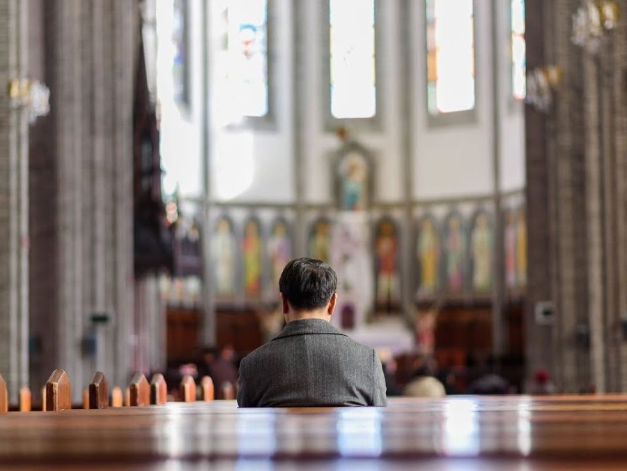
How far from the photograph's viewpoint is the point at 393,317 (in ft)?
110

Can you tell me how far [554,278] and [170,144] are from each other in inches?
448

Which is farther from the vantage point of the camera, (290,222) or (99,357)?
(290,222)

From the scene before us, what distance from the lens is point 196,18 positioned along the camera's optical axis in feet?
111

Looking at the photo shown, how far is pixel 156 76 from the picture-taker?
30663mm

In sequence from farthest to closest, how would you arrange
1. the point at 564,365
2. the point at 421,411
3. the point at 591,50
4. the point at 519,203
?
the point at 519,203
the point at 564,365
the point at 591,50
the point at 421,411

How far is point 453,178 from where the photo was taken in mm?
34025

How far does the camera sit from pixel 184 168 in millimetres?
32542

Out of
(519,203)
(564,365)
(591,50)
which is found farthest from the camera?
(519,203)

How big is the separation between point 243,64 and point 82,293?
12.6 metres

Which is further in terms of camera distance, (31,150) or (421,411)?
(31,150)

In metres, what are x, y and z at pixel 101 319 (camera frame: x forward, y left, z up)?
(23.51, 3.64, -1.45)

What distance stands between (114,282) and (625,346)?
9615 mm

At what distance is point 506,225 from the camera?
32596mm

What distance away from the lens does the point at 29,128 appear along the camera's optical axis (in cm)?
2378

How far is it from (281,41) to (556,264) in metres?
13.3

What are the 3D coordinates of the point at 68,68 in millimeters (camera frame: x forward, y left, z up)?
(23705, 4237, 2893)

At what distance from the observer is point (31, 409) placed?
8.10 meters

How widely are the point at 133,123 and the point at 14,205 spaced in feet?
19.7

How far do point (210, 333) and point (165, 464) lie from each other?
101ft

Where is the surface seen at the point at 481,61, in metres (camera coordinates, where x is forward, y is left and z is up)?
(33.44, -4.08, 4.22)

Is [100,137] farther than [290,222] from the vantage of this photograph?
No

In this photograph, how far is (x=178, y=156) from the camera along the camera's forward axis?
106 ft
